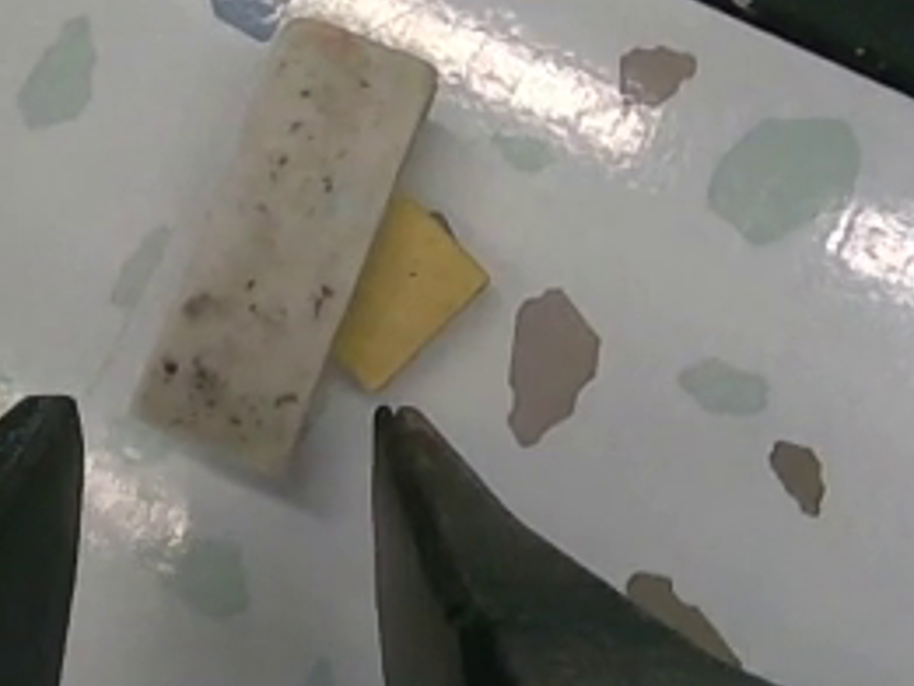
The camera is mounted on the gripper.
depth at the beige speckled slab at (229, 383) (centimetres) = 16.5
length estimate for the beige speckled slab at (229, 383) (centimetres) = 5.3
the beige speckled slab at (229, 383) width (centimetres) = 2.0
